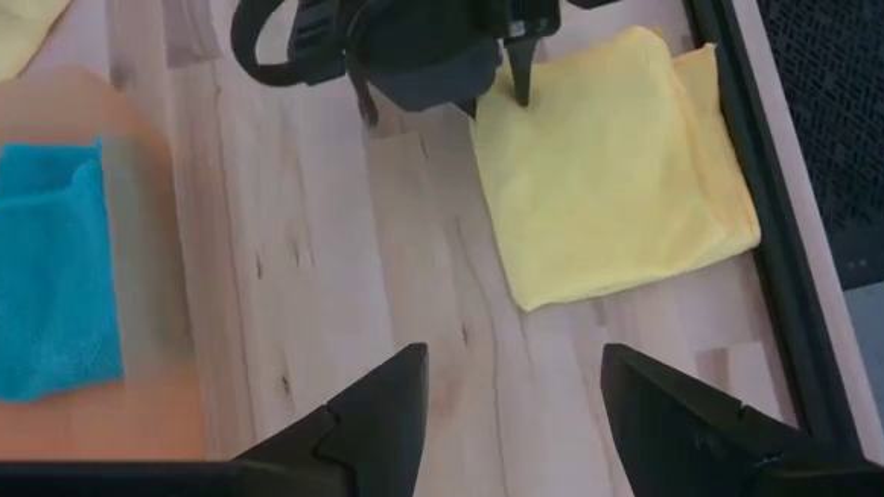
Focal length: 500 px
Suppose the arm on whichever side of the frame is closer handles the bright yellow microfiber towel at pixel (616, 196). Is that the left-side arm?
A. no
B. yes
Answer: A
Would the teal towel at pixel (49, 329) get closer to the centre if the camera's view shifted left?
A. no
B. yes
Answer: B
